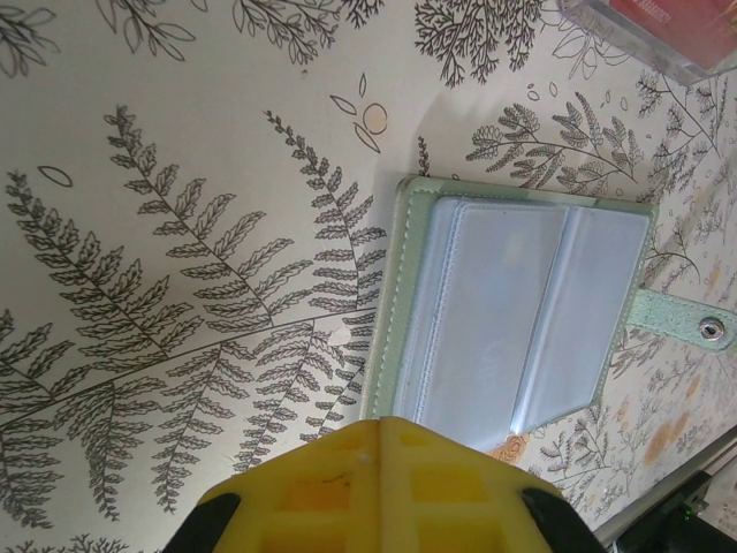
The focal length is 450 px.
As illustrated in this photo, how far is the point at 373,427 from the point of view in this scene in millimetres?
85

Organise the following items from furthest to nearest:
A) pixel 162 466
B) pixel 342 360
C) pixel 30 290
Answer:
pixel 342 360
pixel 162 466
pixel 30 290

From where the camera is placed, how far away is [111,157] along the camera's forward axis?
0.264ft

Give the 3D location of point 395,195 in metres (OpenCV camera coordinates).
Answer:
(0.006, -0.022, 0.121)

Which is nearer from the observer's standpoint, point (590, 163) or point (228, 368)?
point (228, 368)

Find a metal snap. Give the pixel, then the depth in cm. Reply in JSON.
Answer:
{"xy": [713, 330], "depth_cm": 21.1}

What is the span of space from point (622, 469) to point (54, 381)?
1.160 ft

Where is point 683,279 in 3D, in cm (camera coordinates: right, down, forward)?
(18.9, 0.1, 27.0)

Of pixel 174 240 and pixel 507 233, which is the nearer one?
pixel 174 240

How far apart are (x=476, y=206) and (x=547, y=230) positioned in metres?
0.040

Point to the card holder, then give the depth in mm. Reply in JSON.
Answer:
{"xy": [518, 312], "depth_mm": 156}

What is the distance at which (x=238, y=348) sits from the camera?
4.24 inches

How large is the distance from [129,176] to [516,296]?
4.70 inches

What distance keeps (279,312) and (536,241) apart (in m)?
0.089

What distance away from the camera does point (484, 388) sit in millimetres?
159

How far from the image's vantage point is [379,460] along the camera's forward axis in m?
0.073

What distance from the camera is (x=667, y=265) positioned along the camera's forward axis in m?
0.249

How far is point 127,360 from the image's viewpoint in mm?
93

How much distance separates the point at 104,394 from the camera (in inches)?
3.64
